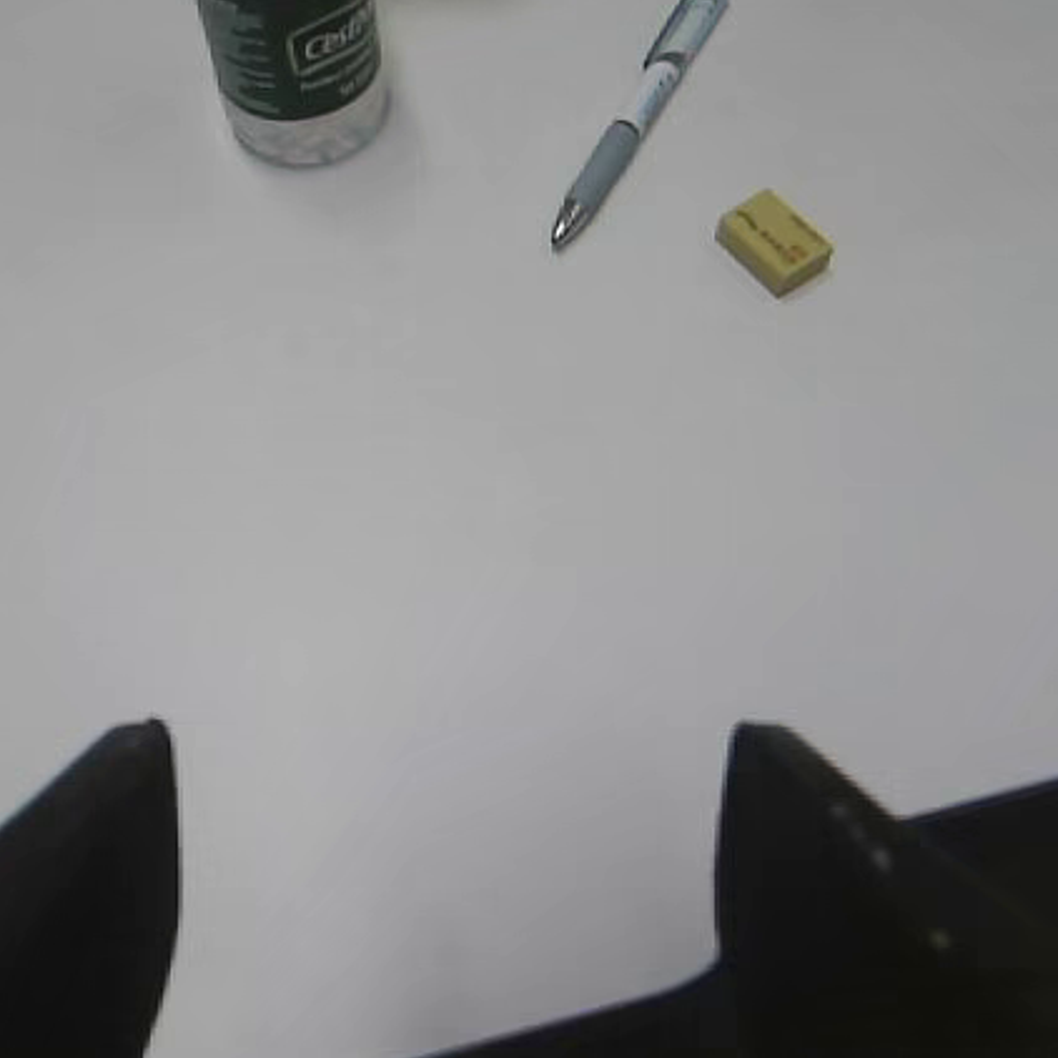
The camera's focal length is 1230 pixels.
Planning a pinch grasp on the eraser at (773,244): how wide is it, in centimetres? Something like 2.4 centimetres.
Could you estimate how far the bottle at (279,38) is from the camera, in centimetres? It's about 38.6 centimetres away.
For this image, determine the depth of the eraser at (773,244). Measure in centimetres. That's 40.1 centimetres.
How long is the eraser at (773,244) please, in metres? Looks like 0.034 metres.
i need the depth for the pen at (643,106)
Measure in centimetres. I'd estimate 43.4 centimetres.
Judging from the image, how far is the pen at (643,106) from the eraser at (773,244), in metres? About 0.073 metres.
